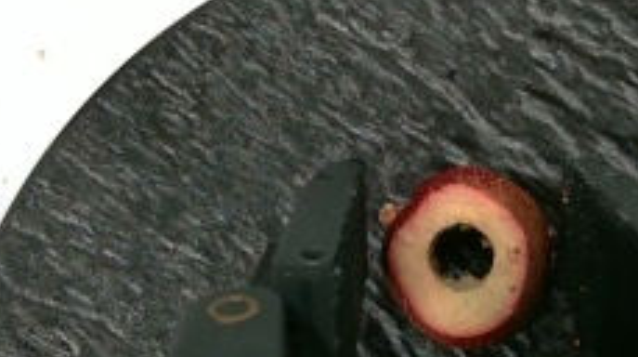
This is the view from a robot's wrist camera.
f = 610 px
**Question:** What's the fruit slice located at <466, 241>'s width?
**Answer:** ~2.6 centimetres

